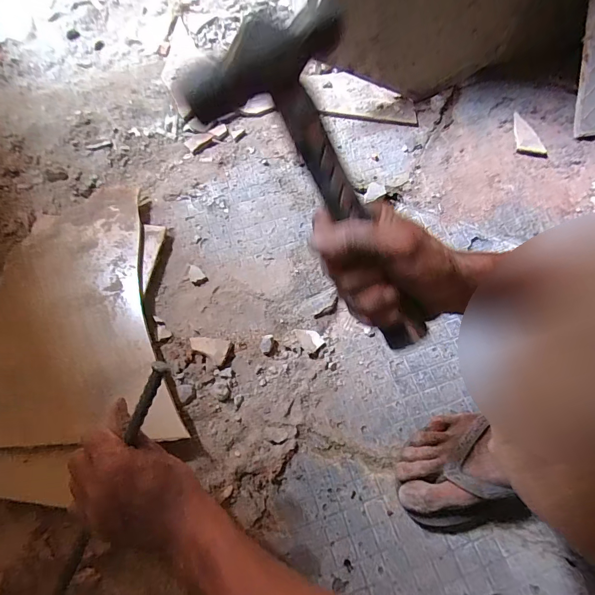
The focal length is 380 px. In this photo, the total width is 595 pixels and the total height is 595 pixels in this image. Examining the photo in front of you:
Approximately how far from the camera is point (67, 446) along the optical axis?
1.479 feet

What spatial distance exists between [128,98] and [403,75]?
20.56 inches

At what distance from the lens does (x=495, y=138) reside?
0.693 meters

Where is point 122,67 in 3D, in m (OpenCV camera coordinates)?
(-0.363, -0.476, 0.790)

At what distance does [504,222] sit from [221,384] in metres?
0.512

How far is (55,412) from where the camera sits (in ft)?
1.533

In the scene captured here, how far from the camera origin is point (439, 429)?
0.467m

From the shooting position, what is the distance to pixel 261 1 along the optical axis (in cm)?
87.8

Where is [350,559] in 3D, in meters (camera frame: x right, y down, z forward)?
(0.061, 0.300, 0.437)

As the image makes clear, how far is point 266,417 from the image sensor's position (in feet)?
1.623

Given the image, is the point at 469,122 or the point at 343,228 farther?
the point at 469,122

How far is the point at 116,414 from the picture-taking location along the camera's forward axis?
0.352 metres

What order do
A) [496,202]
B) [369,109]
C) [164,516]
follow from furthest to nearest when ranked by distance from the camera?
[369,109]
[496,202]
[164,516]

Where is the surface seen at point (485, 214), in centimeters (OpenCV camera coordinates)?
(31.0, -13.7, 62.7)

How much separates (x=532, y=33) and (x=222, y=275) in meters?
0.725

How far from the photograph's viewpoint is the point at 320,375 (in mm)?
519

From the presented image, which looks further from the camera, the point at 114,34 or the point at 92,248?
the point at 114,34

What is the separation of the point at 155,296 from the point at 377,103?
531 mm

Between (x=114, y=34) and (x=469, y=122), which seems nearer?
(x=469, y=122)

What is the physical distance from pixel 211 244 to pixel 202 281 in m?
0.068

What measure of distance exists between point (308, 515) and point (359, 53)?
0.693m

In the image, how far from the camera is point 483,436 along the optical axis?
439mm

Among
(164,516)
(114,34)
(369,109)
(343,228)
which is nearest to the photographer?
(343,228)
